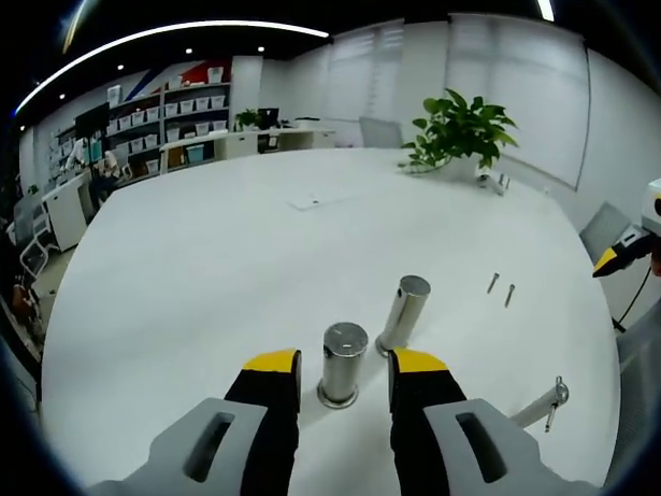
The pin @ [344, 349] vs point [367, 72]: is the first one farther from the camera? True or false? False.
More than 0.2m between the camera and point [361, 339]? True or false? False.
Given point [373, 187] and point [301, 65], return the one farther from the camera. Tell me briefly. Point [301, 65] is more distant.
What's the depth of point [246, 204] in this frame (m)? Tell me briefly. Roughly 0.382m.
